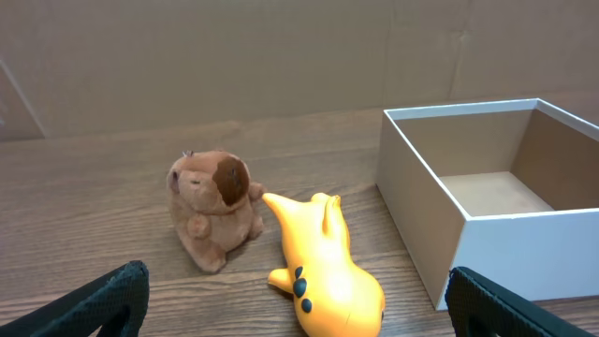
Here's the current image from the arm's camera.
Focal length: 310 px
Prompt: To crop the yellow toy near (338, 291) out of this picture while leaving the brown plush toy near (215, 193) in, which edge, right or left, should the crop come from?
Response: right

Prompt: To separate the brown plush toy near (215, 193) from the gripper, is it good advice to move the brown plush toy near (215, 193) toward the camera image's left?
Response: yes

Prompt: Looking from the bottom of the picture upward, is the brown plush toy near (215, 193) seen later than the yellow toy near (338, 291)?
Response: yes

